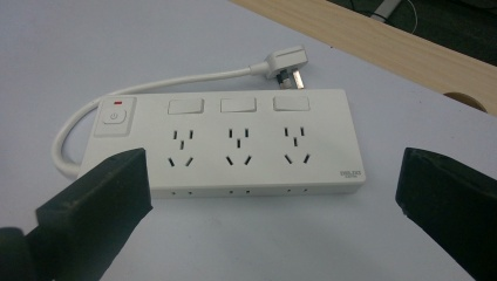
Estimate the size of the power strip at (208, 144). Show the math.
Physical size ≈ 21.1 cm
Edge pixels: (87, 147), (357, 141)
Size in pixels = √((357 − 87)² + (147 − 141)²) = 270 px
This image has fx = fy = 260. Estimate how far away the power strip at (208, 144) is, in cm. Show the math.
Depth = focal length × physical size ÷ size in pixels = 260 × 21.1 ÷ 270 = 20.3 cm
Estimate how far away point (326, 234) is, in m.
0.19
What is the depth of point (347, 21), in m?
0.33
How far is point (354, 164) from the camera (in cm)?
18.8
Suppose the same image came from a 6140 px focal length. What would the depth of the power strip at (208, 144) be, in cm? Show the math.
Depth = focal length × physical size ÷ size in pixels = 6140 × 21.1 ÷ 270 = 479.8 cm
